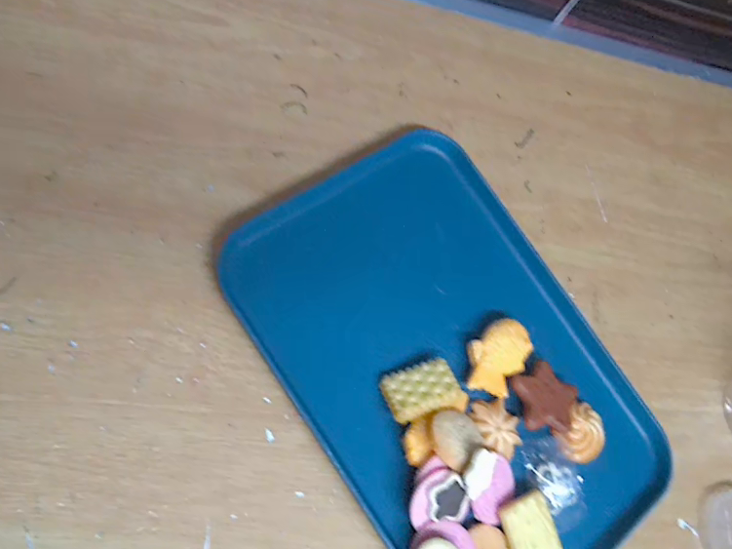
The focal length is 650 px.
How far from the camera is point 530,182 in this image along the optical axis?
0.548 meters

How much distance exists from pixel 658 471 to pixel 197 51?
1.446 ft

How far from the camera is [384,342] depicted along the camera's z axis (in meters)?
0.447

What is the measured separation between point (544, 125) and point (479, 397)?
9.52 inches

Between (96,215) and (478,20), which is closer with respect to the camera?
(96,215)

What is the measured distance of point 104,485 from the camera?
354 mm

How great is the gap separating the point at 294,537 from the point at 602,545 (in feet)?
0.711

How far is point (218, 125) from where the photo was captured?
1.531 feet

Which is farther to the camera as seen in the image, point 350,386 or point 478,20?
point 478,20

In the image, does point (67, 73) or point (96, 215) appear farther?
point (67, 73)

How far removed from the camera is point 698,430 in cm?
51.6

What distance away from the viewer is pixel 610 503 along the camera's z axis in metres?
0.462

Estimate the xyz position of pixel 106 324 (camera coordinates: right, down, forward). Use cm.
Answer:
(-15.8, 3.0, 38.8)

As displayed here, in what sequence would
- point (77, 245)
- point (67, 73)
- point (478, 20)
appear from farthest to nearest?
1. point (478, 20)
2. point (67, 73)
3. point (77, 245)

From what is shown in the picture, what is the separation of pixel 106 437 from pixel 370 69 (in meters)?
0.330

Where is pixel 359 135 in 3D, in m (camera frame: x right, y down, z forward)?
(-0.006, -0.096, 0.507)

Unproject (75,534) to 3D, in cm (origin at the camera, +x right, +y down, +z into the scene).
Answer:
(-15.9, 13.4, 34.0)

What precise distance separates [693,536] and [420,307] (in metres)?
0.253

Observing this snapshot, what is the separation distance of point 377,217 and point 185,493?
22.4 centimetres

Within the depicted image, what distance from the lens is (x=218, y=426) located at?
38.8 centimetres

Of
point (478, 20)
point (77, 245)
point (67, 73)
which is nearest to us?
point (77, 245)

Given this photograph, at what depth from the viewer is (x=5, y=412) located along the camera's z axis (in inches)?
13.79

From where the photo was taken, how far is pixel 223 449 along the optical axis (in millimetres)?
385
